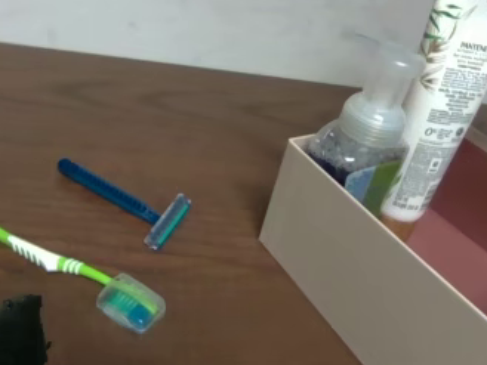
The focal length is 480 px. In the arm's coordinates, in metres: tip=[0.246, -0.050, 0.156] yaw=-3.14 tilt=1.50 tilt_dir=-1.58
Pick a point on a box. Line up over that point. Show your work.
Box: pixel (410, 299)
Where the gripper would land: below the picture
Gap right in the picture ≈ 0.107 m
Gap up in the picture ≈ 0.118 m
Picture right, in the arm's axes = (cos(yaw), sin(yaw)) = (cos(-3.14), sin(-3.14)) = (-1.000, -0.002)
Picture up, in the arm's axes = (-sin(yaw), cos(yaw)) = (0.002, -1.000)
Move = gap right * picture right + gap up * picture up = 0.107 * (-1.000, -0.002) + 0.118 * (0.002, -1.000) = (-0.107, -0.118) m
New position = tip + move = (0.246, -0.050) + (-0.107, -0.118) = (0.139, -0.168) m
Length of the move = sqrt((-0.107)^2 + (-0.118)^2) = 0.159 m
Lined up already (within 0.02 m)? 0.159 >= 0.02, so no
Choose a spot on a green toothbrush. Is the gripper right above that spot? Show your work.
Green toothbrush: pixel (131, 302)
Where the gripper would land: below the picture
Gap right in the picture ≈ -0.041 m
Gap up in the picture ≈ 0.136 m
Picture right, in the arm's axes = (cos(yaw), sin(yaw)) = (cos(-3.14), sin(-3.14)) = (-1.000, -0.002)
Picture up, in the arm's axes = (-sin(yaw), cos(yaw)) = (0.002, -1.000)
Move = gap right * picture right + gap up * picture up = -0.041 * (-1.000, -0.002) + 0.136 * (0.002, -1.000) = (0.041, -0.136) m
New position = tip + move = (0.246, -0.050) + (0.041, -0.136) = (0.287, -0.186) m
Length of the move = sqrt(0.041^2 + (-0.136)^2) = 0.142 m
Lined up (within 0.02 m)? 0.142 >= 0.02, so no
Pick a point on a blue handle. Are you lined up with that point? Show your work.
Blue handle: pixel (71, 169)
Where the gripper would land: below the picture
Gap right in the picture ≈ -0.117 m
Gap up in the picture ≈ 0.253 m
Picture right, in the arm's axes = (cos(yaw), sin(yaw)) = (cos(-3.14), sin(-3.14)) = (-1.000, -0.002)
Picture up, in the arm's axes = (-sin(yaw), cos(yaw)) = (0.002, -1.000)
Move = gap right * picture right + gap up * picture up = -0.117 * (-1.000, -0.002) + 0.253 * (0.002, -1.000) = (0.118, -0.253) m
New position = tip + move = (0.246, -0.050) + (0.118, -0.253) = (0.364, -0.303) m
Length of the move = sqrt(0.118^2 + (-0.253)^2) = 0.279 m
Lined up (within 0.02 m)? 0.279 >= 0.02, so no
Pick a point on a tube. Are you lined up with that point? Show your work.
Tube: pixel (478, 14)
Where the gripper would land: below the picture
Gap right in the picture ≈ 0.128 m
Gap up in the picture ≈ 0.234 m
Picture right, in the arm's axes = (cos(yaw), sin(yaw)) = (cos(-3.14), sin(-3.14)) = (-1.000, -0.002)
Picture up, in the arm's axes = (-sin(yaw), cos(yaw)) = (0.002, -1.000)
Move = gap right * picture right + gap up * picture up = 0.128 * (-1.000, -0.002) + 0.234 * (0.002, -1.000) = (-0.128, -0.234) m
New position = tip + move = (0.246, -0.050) + (-0.128, -0.234) = (0.118, -0.284) m
Length of the move = sqrt((-0.128)^2 + (-0.234)^2) = 0.267 m
Lined up (within 0.02 m)? 0.267 >= 0.02, so no
